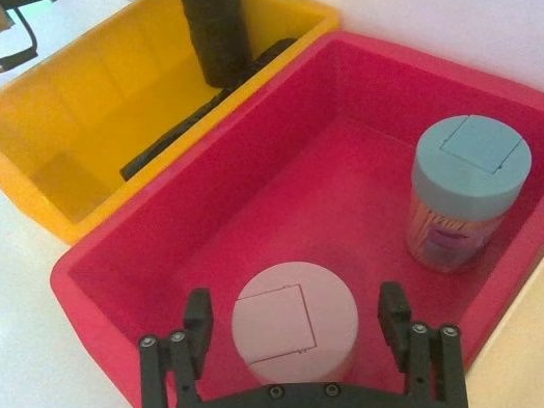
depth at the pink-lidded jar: 15.6 centimetres
